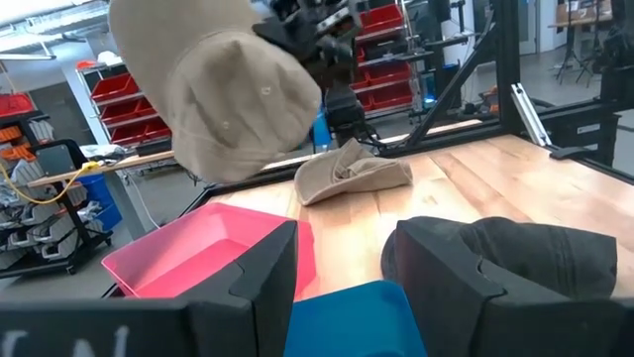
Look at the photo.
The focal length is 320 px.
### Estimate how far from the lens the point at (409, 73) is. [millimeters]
The point at (409, 73) lies at roughly 3512 mm from the camera.

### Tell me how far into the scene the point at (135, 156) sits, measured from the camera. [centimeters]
The camera is separated from the point at (135, 156) by 225 cm.

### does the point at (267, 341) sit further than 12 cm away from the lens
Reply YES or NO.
NO

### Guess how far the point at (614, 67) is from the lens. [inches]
The point at (614, 67) sits 26 in from the camera.

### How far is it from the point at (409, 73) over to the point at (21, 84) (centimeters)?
Measured in 3D, the distance from the point at (409, 73) to the point at (21, 84) is 499 cm.

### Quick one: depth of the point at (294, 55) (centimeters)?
The depth of the point at (294, 55) is 39 cm.

